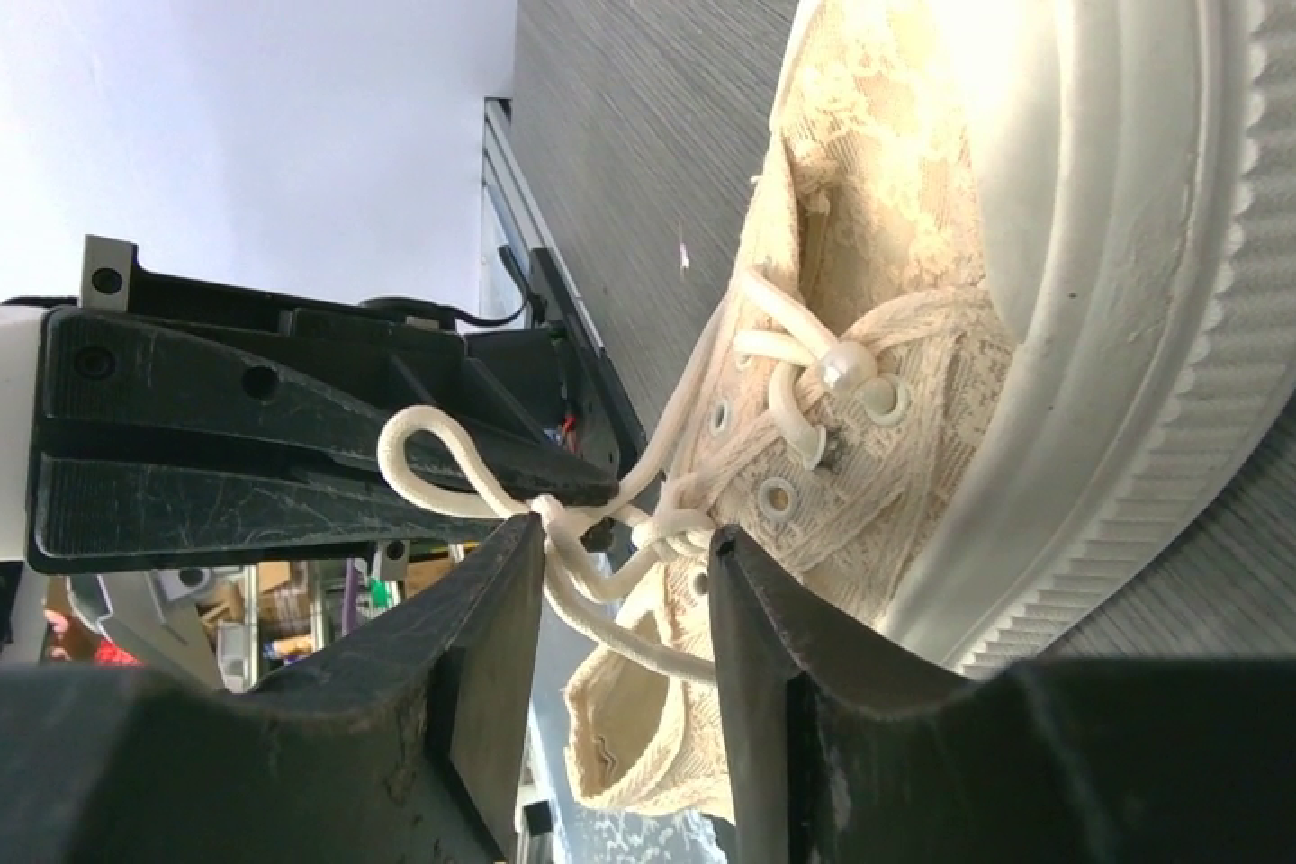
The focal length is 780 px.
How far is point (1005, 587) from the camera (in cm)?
13.8
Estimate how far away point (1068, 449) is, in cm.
11.4
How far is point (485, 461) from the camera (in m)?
0.170
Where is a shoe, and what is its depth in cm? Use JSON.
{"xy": [1059, 207], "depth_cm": 9.7}
